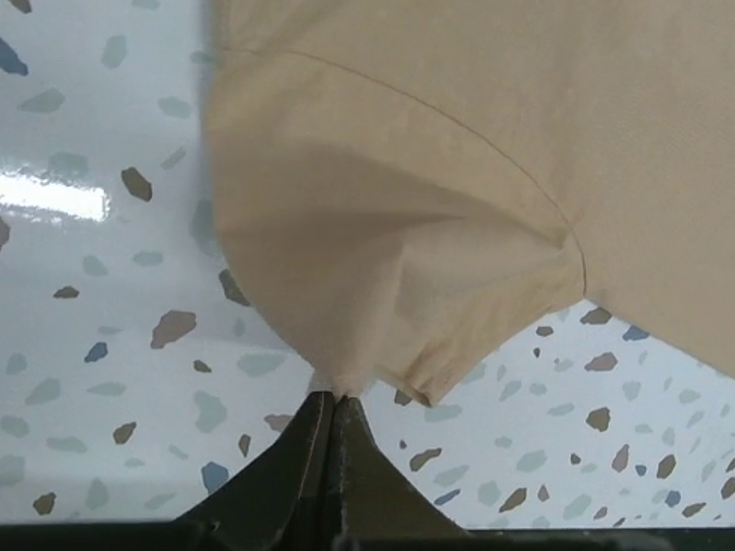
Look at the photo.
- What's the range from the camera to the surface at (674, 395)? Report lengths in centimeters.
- Approx. 35.0 centimeters
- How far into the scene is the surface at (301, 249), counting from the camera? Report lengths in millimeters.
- Approx. 245 millimeters
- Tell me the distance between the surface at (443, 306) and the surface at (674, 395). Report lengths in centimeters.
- Approx. 17.9 centimeters
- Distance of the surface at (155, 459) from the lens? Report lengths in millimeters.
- Approx. 263 millimeters
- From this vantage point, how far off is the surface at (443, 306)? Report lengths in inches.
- Approx. 10.7 inches
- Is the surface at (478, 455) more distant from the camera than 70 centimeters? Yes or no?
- No
